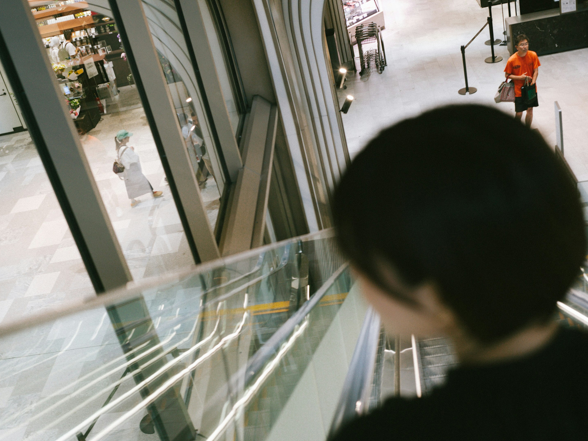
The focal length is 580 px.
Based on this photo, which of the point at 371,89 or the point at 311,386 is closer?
the point at 311,386

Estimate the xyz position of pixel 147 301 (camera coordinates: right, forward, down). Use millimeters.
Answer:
(-600, 2350, 331)

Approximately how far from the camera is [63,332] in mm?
1789

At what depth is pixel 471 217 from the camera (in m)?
0.60

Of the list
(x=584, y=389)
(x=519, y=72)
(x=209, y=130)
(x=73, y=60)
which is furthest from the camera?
(x=519, y=72)

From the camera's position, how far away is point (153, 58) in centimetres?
456

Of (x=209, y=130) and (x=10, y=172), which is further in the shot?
(x=209, y=130)

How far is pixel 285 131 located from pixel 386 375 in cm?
621

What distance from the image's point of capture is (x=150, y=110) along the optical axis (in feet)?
15.2

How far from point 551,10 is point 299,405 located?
1530 cm

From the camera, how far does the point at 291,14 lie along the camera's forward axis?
10.8 m

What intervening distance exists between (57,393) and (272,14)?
8.20 metres

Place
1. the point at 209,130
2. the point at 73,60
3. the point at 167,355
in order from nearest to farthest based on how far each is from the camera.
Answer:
the point at 167,355
the point at 73,60
the point at 209,130

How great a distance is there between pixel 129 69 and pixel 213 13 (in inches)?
163

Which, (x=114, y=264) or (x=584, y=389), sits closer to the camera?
(x=584, y=389)

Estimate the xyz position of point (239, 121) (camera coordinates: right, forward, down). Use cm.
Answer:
(-80, 858, -146)

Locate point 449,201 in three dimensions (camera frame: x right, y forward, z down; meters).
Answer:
(0.16, 0.60, -0.02)

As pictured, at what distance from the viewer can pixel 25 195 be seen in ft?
9.95

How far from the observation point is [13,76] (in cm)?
290

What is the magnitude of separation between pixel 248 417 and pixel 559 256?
6.66 ft

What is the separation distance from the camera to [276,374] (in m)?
2.84

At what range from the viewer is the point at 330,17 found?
1694 cm

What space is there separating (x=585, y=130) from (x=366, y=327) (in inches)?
380
